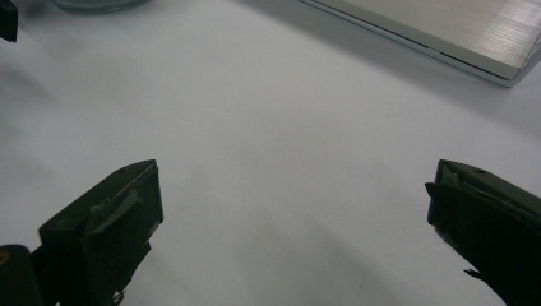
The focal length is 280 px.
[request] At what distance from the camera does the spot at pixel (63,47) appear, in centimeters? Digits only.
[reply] 22.2
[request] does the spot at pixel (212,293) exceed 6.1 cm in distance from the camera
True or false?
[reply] True.
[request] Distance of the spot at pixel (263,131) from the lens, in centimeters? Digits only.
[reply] 17.3
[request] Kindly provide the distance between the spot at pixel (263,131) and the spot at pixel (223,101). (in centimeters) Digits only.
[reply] 3.8
